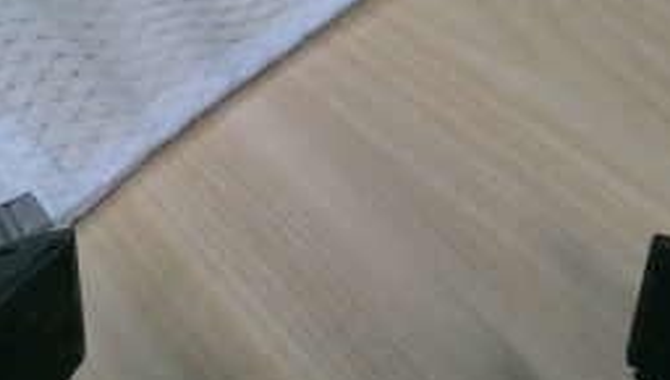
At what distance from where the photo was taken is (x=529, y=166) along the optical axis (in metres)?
0.142

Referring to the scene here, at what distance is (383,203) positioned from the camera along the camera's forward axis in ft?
0.442

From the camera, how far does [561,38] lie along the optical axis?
6.40 inches

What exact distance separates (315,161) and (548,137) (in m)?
0.059

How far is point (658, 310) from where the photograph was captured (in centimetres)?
8.3

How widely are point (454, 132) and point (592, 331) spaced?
56mm

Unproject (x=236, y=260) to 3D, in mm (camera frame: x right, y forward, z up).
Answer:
(-22, 126, -16)

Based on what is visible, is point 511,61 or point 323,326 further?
point 511,61

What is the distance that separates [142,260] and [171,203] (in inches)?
0.60

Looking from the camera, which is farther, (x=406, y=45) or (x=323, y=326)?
(x=406, y=45)

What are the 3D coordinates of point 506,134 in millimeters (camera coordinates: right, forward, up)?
(43, 146, 14)

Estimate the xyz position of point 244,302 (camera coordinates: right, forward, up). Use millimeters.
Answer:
(-20, 121, -24)

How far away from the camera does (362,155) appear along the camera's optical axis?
0.141 m

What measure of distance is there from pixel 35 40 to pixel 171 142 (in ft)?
0.162

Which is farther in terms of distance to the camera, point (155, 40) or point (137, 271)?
point (155, 40)

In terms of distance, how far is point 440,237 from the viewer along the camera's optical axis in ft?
0.430

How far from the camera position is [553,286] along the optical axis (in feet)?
0.415

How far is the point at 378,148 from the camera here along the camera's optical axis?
5.60 inches

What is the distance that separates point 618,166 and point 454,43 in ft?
0.174

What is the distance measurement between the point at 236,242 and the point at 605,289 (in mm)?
82

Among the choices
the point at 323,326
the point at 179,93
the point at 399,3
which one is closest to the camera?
the point at 323,326

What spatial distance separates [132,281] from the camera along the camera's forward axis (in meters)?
0.122

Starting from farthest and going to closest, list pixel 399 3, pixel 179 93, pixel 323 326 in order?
pixel 399 3 → pixel 179 93 → pixel 323 326
